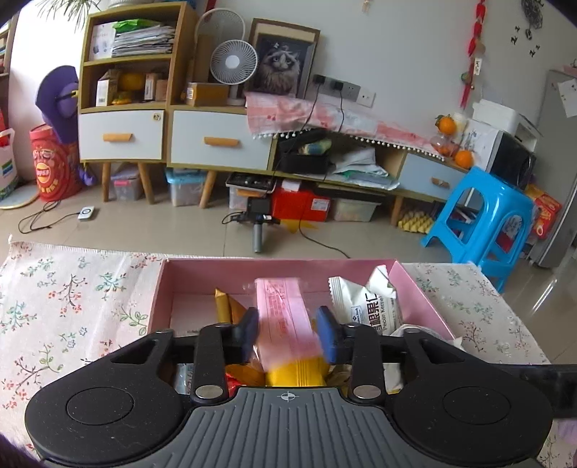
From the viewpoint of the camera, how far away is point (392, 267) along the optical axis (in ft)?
0.961

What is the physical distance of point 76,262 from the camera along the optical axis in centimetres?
24.5

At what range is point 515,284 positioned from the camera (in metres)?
1.168

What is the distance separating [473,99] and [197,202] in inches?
60.64

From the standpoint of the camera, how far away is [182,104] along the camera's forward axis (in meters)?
0.793

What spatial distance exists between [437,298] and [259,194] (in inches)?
31.44

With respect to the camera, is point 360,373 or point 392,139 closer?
point 360,373

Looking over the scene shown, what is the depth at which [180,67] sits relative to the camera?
730 mm

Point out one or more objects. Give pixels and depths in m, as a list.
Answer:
- blue plastic stool (483, 220): 0.825 m
- pink box (411, 304): 0.261 m
- pink wrapped snack (281, 317): 0.149 m
- white pecan packet (364, 306): 0.217 m
- wooden drawer cabinet (162, 137): 0.802 m
- small fan (233, 63): 0.796 m

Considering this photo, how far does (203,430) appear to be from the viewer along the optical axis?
0.145 ft

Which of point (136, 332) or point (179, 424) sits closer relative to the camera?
point (179, 424)

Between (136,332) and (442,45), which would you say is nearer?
(136,332)

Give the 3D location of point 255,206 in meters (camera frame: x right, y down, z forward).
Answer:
(-0.109, -0.135, 0.852)

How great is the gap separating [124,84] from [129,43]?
21.9 centimetres

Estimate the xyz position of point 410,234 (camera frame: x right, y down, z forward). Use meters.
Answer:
(0.582, -0.068, 1.209)

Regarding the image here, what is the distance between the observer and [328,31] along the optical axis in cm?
87.3

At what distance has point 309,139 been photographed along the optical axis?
89.7 cm

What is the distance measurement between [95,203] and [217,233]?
0.566m
